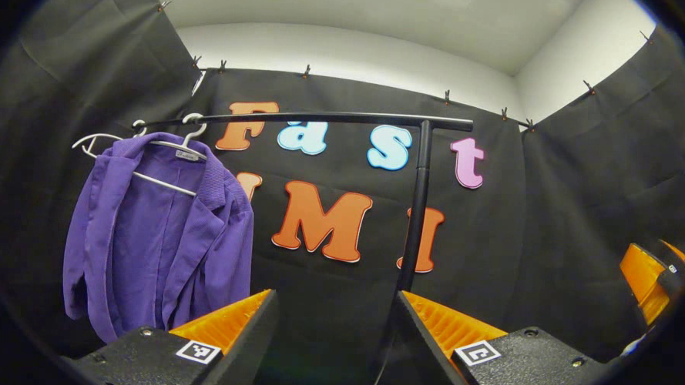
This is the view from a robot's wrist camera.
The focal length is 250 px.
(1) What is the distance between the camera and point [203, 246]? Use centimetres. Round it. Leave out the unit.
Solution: 45
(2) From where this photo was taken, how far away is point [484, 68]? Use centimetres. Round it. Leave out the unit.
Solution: 200
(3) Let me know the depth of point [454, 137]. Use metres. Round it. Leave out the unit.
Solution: 1.18
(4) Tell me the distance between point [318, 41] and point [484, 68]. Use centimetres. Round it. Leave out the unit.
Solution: 179
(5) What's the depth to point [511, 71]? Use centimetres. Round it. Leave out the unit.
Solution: 196
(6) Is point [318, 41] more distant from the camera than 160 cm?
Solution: Yep
